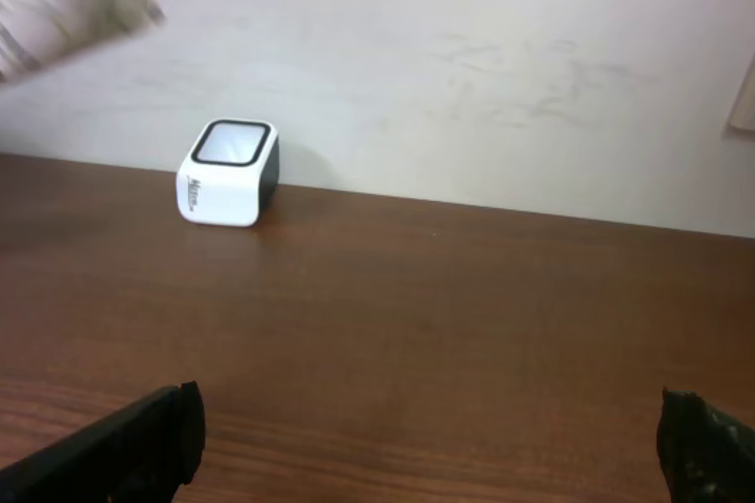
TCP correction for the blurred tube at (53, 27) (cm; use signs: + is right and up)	[-17, 8]
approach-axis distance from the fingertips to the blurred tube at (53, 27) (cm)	16
